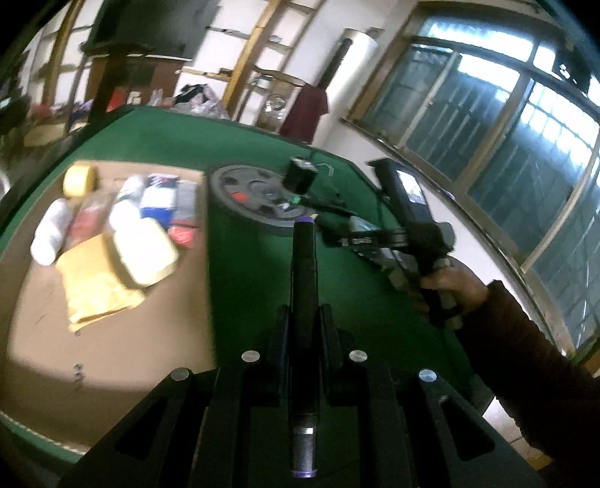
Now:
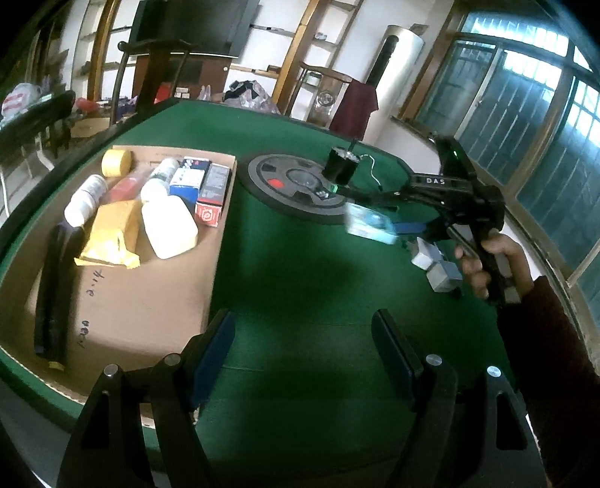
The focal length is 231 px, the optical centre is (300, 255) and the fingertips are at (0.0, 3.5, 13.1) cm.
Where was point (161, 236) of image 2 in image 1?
[140, 263]
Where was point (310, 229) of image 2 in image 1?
[277, 243]
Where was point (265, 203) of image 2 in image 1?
[232, 218]
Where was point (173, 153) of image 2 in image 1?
[138, 169]
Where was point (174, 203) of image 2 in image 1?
[149, 227]
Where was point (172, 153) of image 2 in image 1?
[138, 170]
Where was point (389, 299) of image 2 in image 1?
[354, 303]
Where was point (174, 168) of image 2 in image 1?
[143, 187]
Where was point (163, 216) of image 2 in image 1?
[140, 242]
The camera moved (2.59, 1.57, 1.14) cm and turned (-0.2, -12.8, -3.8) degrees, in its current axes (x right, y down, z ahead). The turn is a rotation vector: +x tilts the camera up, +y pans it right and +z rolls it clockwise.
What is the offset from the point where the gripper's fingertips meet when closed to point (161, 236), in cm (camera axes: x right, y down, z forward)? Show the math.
Same point in image 1: (140, 263)
Lens distortion: too large to triangulate
Estimated depth ≈ 17.0 cm
Right of the camera ≈ -11.8 cm
Down from the camera ≈ -1.6 cm
From the fingertips = (right, down, depth) - fingertips = (-11.8, -1.6, 17.0) - (0.0, 3.5, 13.1) = (-11.8, -5.1, 3.9) cm
Between the fingers? no
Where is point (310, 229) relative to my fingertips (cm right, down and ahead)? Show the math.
Same point in image 1: (277, 243)
Lens distortion: small
Corrected for the turn = (277, 243) rotated by (0.2, 12.8, 3.8) degrees = (330, 242)
Shift in x = 330 - 310 = 20 px
Pixels from centre = 330 - 300 = 30 px
Depth = (focal length * move right - pixels from centre * move ahead) / shift = (231 * 2.59 - 30 * 1.14) / 20 = (598.29 - 34.2) / 20 = 564.09 / 20 = 28.2 cm
Right of the camera = (x - centre x) * depth / focal length = (310 - 300) * 28.2 / 231 = 1.2 cm
Down from the camera = (y - centre y) * depth / focal length = (229 - 255) * 28.2 / 231 = -3.2 cm
From the fingertips = (right, down, depth) - fingertips = (1.2, -3.2, 28.2) - (0.0, 3.5, 13.1) = (1.2, -6.7, 15.1) cm
Between the fingers? no
